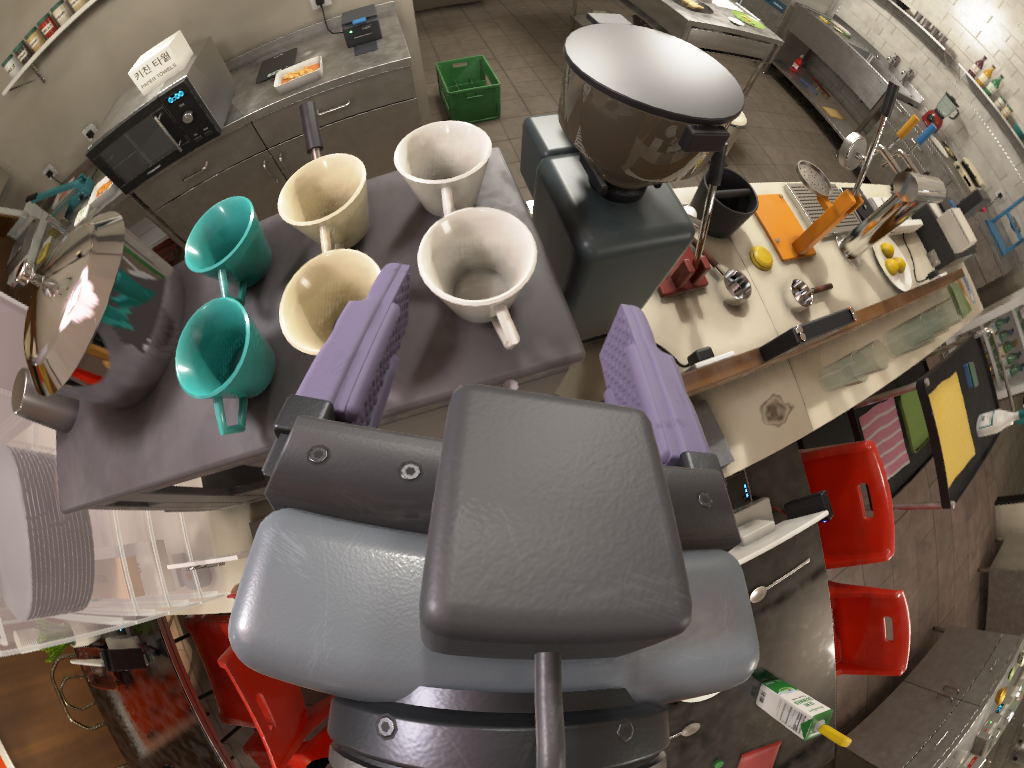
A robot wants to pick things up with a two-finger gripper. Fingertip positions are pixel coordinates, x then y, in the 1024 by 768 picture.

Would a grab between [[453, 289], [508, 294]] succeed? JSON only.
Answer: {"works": false, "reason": "too_narrow"}

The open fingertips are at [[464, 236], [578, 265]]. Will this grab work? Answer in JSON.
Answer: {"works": false, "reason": "finger_hits_object"}

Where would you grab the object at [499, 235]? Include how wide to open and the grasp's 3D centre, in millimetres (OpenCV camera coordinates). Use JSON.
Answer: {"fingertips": [[425, 305], [538, 290]], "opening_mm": 90, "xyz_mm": [-24, -68, 302]}

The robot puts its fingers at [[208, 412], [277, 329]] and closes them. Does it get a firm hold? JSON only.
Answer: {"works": true}

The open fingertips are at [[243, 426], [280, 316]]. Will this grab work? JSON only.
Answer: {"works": false, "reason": "slips"}

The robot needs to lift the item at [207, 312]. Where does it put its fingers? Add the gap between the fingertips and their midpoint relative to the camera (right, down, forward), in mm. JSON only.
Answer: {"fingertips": [[210, 409], [255, 307]], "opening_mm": 90, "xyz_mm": [-224, -21, 260]}

